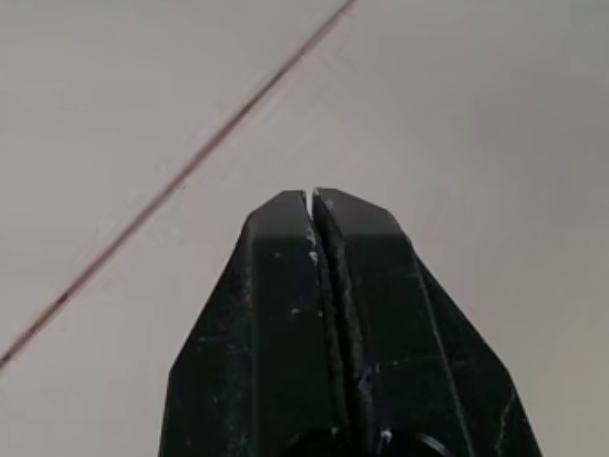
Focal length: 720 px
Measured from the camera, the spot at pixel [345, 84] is 10 inches away.
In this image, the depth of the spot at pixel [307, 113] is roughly 10 inches.
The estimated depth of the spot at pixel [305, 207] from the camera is 3 inches.
